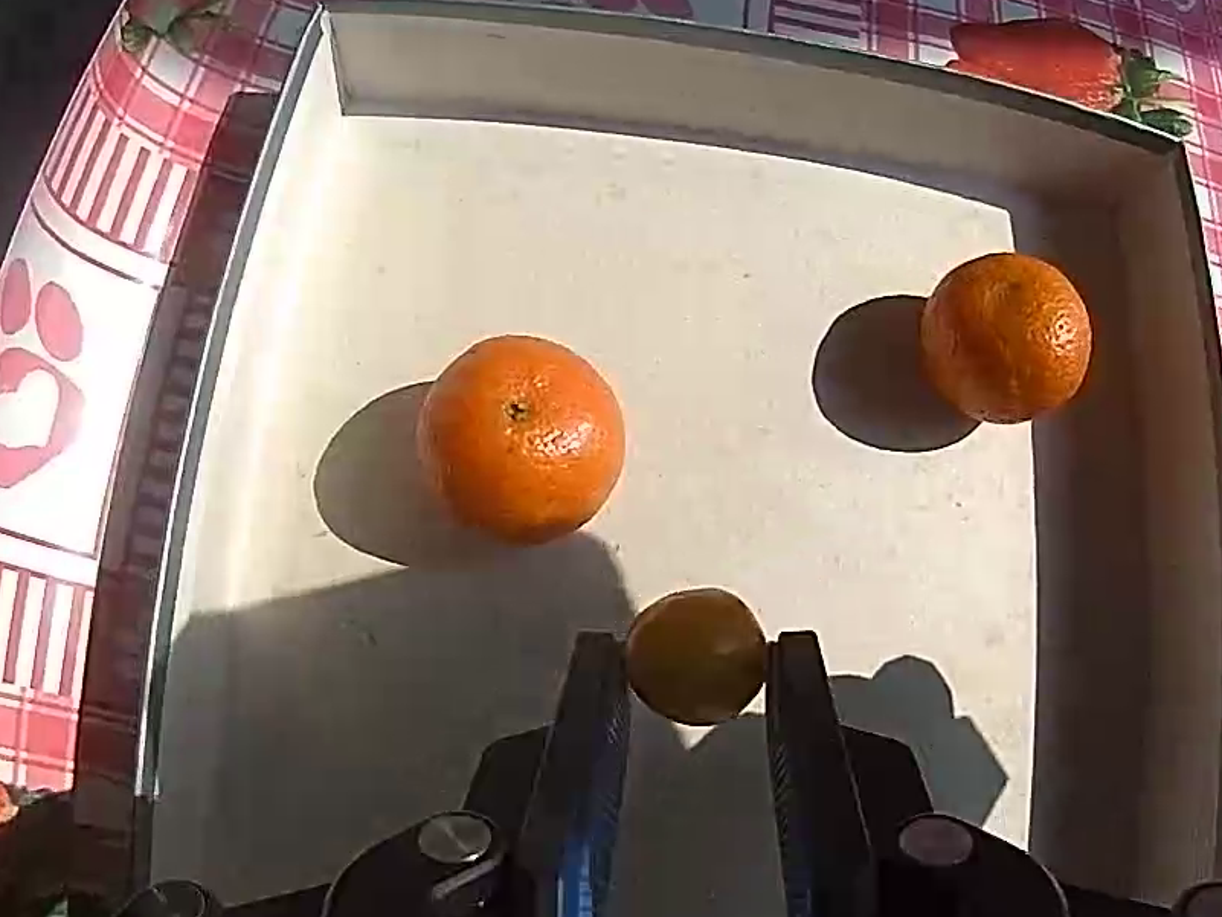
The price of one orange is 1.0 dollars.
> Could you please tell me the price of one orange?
1.0 dollars
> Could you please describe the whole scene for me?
A shallow, pale box sits on a colourful red and white covering in bright light that casts strong shadows. Inside it are two orange citrus fruits and a smaller, round, yellowish-brown item between the dark jaws of a gripper.
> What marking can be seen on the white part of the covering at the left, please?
A pink paw print
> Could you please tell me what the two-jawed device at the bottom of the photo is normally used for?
It is normally used for gripping and picking up objects.
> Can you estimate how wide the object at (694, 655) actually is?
1.9cm
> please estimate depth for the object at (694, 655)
12.1cm
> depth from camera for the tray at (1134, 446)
21.8cm
